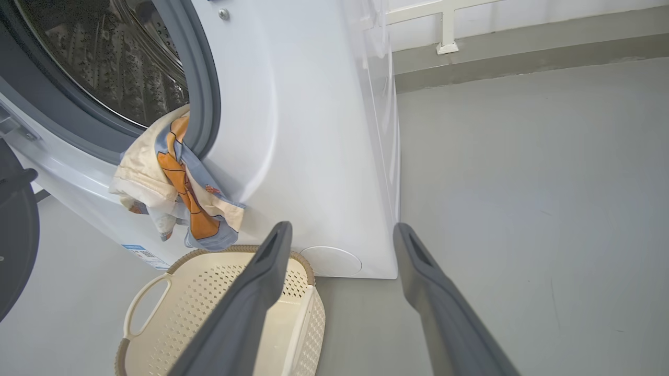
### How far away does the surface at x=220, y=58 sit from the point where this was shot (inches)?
~8.9 in.

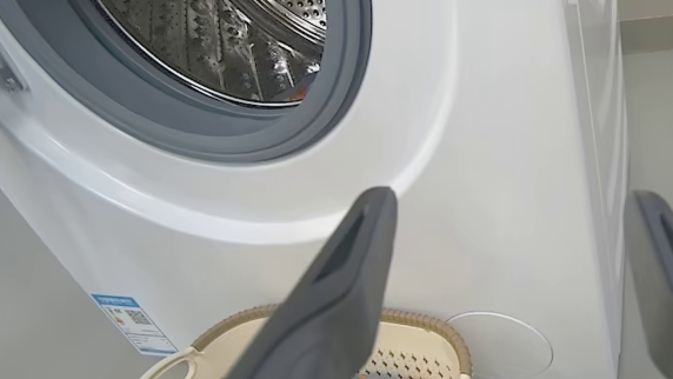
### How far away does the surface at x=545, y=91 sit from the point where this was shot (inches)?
~13.5 in.

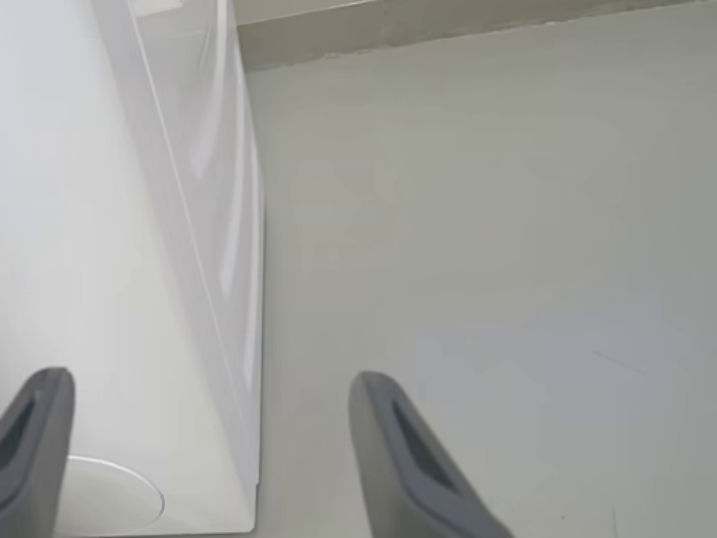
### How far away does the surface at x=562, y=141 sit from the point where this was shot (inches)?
~30.8 in.

